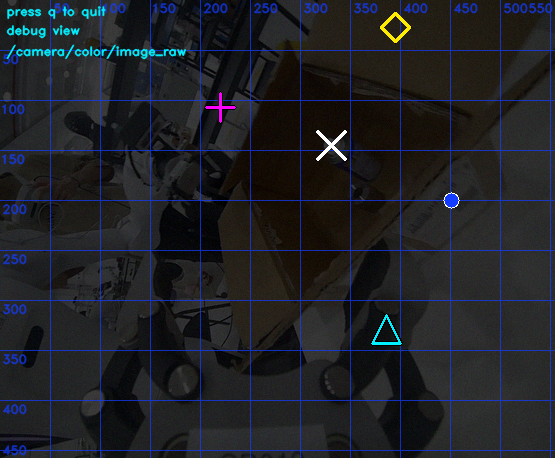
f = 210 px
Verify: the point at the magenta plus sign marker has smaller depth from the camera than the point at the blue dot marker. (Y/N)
N
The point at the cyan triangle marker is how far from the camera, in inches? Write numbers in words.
Three inches
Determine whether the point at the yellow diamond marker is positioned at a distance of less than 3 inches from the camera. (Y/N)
N
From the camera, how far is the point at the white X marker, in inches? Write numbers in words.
Twelve inches
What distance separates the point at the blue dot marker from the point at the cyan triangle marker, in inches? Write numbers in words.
Eight inches
